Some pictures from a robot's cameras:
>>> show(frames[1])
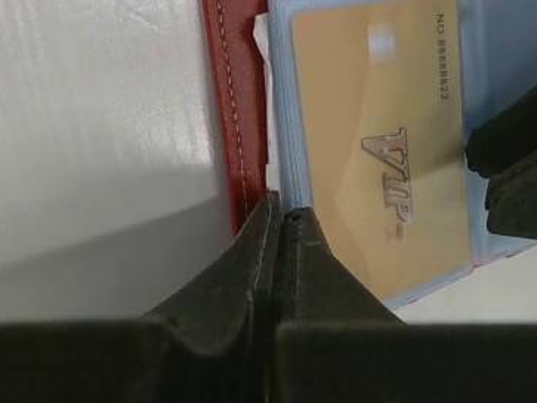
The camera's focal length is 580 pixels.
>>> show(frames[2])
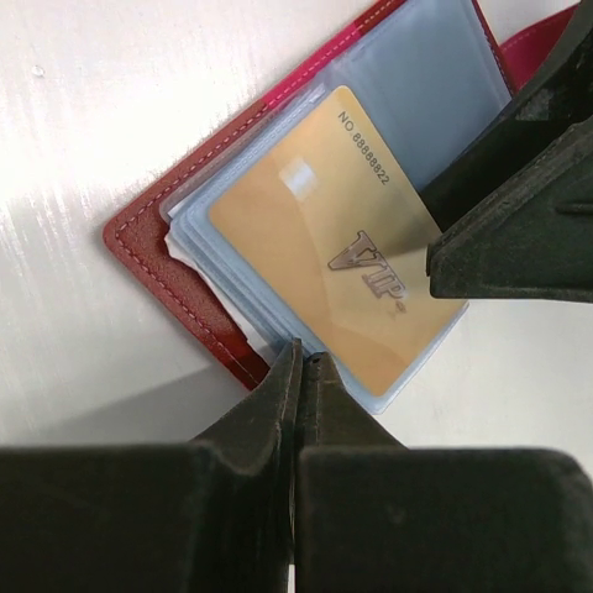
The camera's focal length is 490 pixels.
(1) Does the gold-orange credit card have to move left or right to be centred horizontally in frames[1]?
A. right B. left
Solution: B
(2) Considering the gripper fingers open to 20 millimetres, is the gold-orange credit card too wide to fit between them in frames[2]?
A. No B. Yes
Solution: B
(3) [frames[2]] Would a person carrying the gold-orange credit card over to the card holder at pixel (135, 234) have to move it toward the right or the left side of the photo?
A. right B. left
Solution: B
